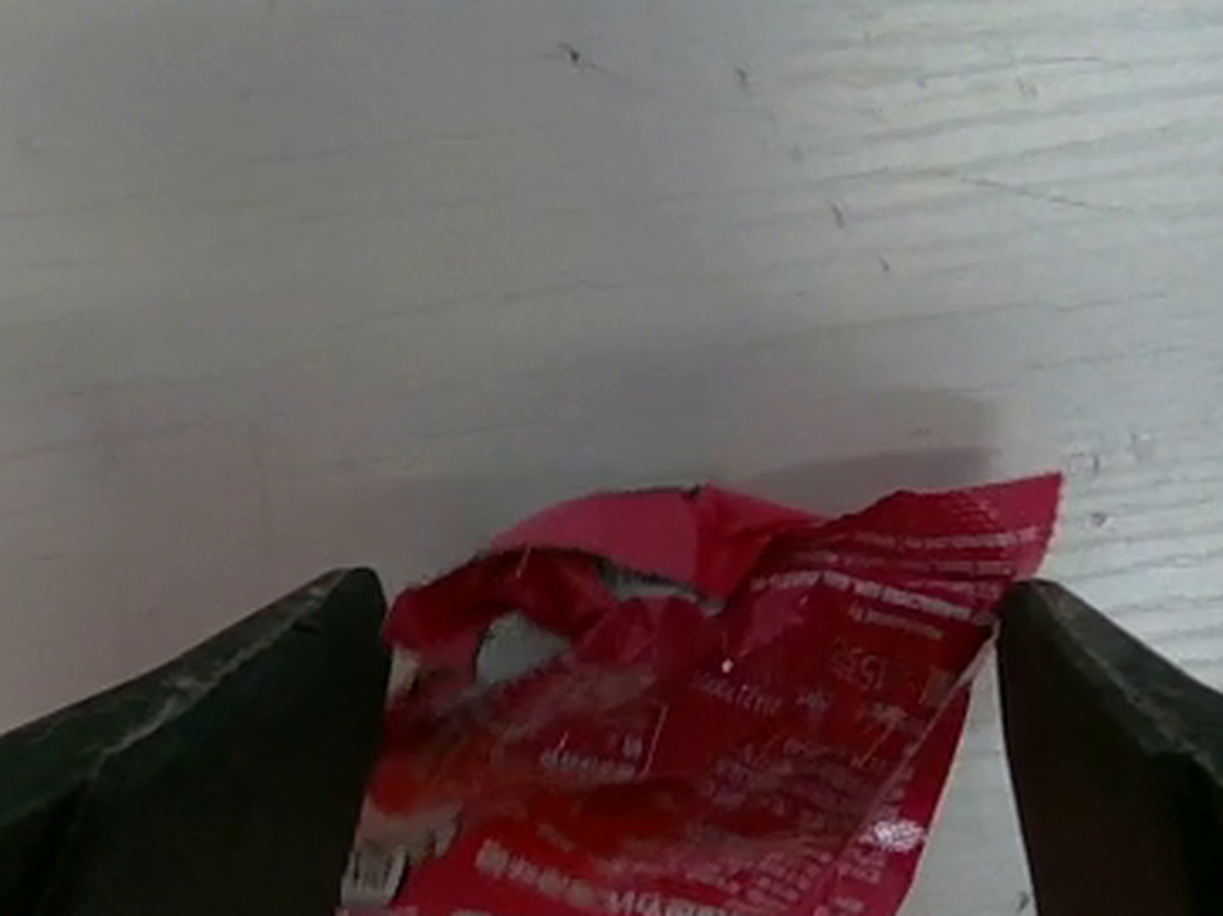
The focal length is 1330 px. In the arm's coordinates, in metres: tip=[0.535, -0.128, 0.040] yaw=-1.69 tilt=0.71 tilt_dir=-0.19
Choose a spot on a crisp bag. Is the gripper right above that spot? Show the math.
Crisp bag: at (674, 731)
Going straight down, the gripper lands at: (687, 608)
Offset right in the picture ≈ -0.002 m
Offset up in the picture ≈ -0.008 m
Picture right, in the arm's axes = (cos(yaw), sin(yaw)) = (cos(-1.69), sin(-1.69)) = (-0.119, -0.993)
Picture up, in the arm's axes = (-sin(yaw), cos(yaw)) = (0.993, -0.119)
Move = offset right * picture right + offset up * picture up = -0.002 * (-0.119, -0.993) + (-0.008) * (0.993, -0.119) = (-0.008, 0.003) m
Goal = tip + move = (0.535, -0.128) + (-0.008, 0.003) = (0.527, -0.125) m
Length of the move = sqrt((-0.008)^2 + 0.003^2) = 0.009 m
Lined up (within 0.02 m)? 0.009 < 0.02, so yes
